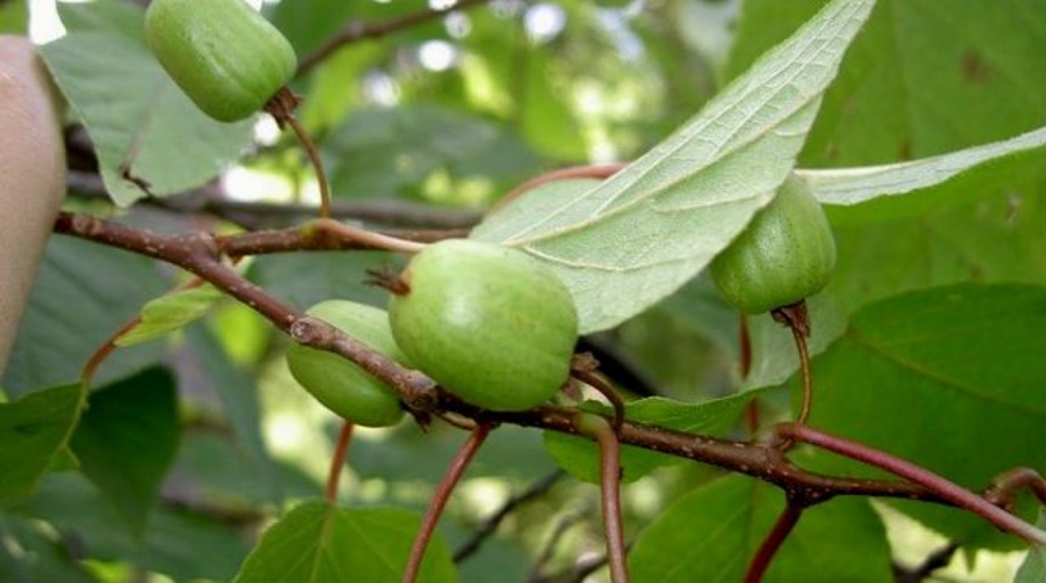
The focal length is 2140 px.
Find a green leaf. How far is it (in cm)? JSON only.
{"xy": [651, 415], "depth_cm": 28.8}
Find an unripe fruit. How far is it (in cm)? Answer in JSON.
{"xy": [486, 324], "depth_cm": 26.5}
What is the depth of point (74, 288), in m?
0.399
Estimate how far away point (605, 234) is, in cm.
28.7
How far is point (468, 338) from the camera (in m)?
0.265
